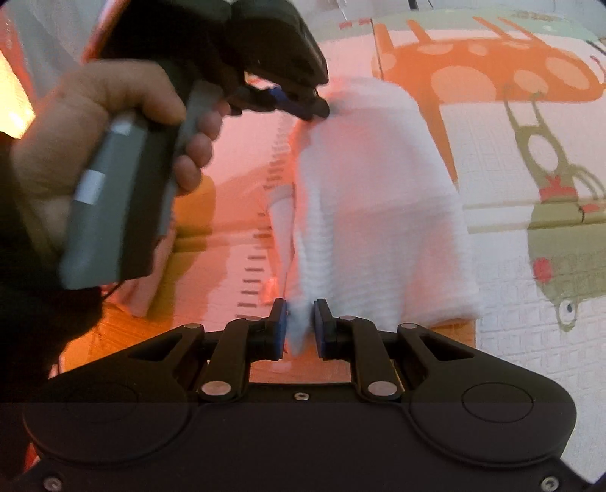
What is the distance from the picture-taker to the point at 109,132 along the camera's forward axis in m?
0.086

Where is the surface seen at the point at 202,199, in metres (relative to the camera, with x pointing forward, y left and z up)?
(0.323, 0.118, 0.047)

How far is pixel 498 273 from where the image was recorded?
6.34 inches

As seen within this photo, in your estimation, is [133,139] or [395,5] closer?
[133,139]

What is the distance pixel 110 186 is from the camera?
0.088 metres

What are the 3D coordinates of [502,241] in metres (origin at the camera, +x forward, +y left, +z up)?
(0.170, -0.148, -0.002)

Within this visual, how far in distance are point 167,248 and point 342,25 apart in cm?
60.9

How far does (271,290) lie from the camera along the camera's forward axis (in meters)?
0.228

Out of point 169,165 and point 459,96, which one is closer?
point 169,165

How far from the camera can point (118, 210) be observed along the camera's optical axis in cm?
9.2

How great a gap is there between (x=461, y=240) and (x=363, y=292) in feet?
0.208

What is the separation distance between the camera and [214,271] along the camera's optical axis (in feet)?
0.866

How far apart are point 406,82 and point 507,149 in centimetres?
14.8

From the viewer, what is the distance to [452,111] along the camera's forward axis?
23.9 cm

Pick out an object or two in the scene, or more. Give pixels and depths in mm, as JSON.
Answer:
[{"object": "printed play mat", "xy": [530, 359], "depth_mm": 124}]

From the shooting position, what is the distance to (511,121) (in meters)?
0.205

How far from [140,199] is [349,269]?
0.360 feet

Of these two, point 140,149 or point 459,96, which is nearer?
point 140,149
